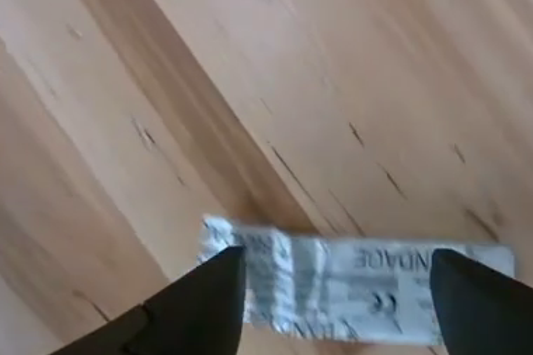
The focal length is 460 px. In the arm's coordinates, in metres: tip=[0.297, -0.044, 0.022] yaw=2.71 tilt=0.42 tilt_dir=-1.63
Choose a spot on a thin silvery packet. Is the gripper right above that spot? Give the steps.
Thin silvery packet: at (340, 289)
Spot straight below the gripper: (346, 270)
Offset right in the picture ≈ -0.002 m
Offset up in the picture ≈ -0.005 m
Picture right, in the arm's axes = (cos(yaw), sin(yaw)) = (cos(2.71), sin(2.71)) = (-0.908, 0.418)
Picture up, in the arm's axes = (-sin(yaw), cos(yaw)) = (-0.418, -0.908)
Move = offset right × picture right + offset up × picture up = -0.002 × (-0.908, 0.418) + (-0.005) × (-0.418, -0.908) = (0.004, 0.004) m
Target = tip + move = (0.297, -0.044) + (0.004, 0.004) = (0.301, -0.040) m
Length of the move = √(0.004² + 0.004²) = 0.006 m
Lined up (within 0.02 m)? 0.006 < 0.02, so yes
